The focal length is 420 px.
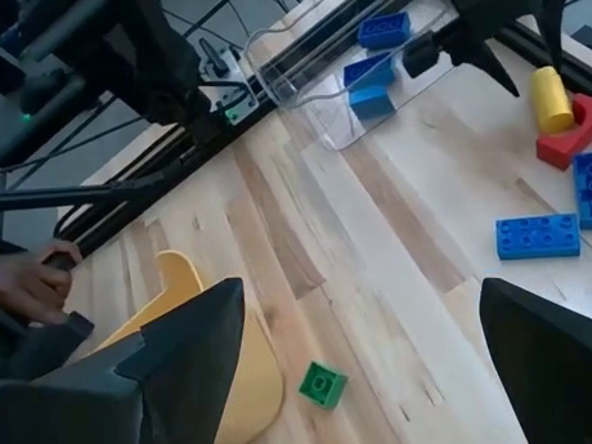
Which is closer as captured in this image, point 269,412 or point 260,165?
point 269,412

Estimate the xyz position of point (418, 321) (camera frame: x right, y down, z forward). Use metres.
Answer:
(0.116, 0.093, 0.382)

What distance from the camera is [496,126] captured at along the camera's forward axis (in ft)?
1.392

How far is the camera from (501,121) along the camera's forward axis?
42.4 cm

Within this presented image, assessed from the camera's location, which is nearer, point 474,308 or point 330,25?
point 474,308

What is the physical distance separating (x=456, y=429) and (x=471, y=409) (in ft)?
0.066

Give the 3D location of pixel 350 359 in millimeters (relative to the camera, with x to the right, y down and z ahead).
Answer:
(54, 134, 400)

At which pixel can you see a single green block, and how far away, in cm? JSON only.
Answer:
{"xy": [319, 381], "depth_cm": 38.8}

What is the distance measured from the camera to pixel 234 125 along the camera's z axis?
0.621 meters

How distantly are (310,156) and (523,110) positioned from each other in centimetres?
25.1

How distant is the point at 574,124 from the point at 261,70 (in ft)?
1.436

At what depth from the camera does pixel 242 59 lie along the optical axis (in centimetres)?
70.7

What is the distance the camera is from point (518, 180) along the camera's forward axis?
38.9cm

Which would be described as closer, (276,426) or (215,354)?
(215,354)

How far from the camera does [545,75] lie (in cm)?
38.9

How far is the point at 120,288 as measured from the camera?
624mm

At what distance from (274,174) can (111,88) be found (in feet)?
1.740

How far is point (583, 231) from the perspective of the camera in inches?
13.42
